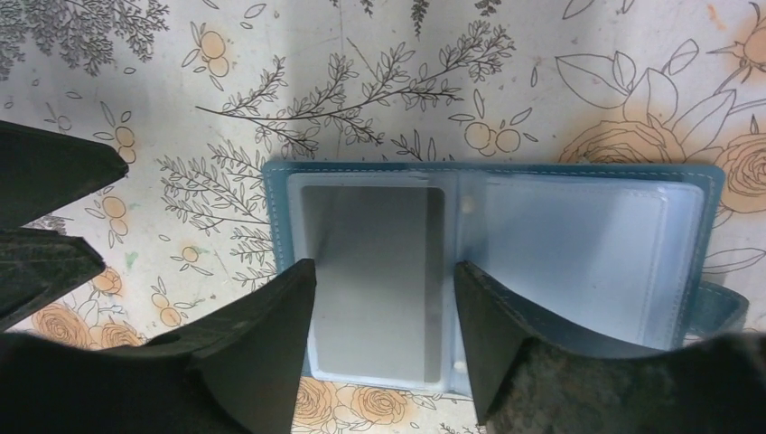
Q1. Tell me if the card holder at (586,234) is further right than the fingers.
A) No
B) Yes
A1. B)

